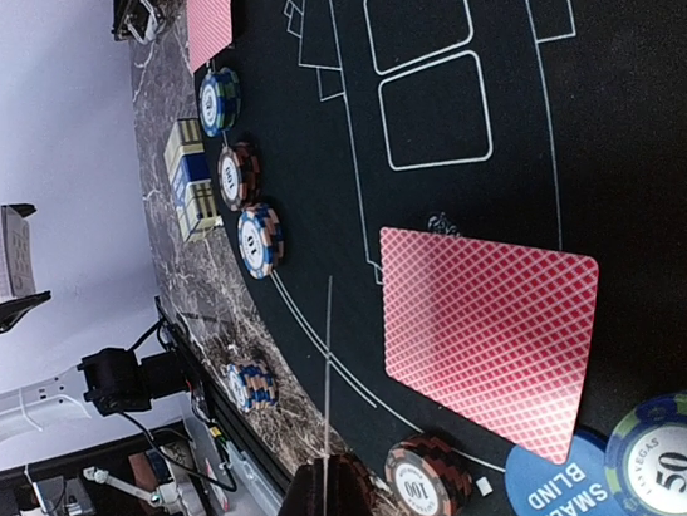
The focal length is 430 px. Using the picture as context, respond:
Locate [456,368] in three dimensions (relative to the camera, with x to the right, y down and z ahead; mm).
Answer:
(40, 38, 144)

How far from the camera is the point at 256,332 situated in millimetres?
315

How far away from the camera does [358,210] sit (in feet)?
0.57

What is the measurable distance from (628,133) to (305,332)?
7.56 inches

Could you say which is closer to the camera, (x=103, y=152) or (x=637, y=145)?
(x=637, y=145)

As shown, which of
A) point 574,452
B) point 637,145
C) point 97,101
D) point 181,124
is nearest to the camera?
point 637,145

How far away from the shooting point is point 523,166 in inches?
4.28

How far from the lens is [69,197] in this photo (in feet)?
2.03

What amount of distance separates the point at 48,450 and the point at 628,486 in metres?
0.93

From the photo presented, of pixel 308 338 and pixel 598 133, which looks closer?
pixel 598 133

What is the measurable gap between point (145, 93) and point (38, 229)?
0.31 meters

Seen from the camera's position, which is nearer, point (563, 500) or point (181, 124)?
point (563, 500)

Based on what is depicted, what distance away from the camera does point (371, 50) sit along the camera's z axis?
14.7 centimetres

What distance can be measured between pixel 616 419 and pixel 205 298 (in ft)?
1.29

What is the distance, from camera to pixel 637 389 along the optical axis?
9.0 cm

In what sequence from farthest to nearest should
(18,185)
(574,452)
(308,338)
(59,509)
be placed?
1. (59,509)
2. (18,185)
3. (308,338)
4. (574,452)

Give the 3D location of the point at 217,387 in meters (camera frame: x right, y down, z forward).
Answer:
(-0.144, 0.149, 0.466)

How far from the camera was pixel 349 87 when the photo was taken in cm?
16.2

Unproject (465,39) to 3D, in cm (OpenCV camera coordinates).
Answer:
(3.7, -6.4, 11.3)

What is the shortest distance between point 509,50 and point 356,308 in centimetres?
12.6

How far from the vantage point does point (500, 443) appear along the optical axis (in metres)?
0.13

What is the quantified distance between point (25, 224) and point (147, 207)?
0.36m

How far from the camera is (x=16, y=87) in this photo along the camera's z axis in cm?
52.4
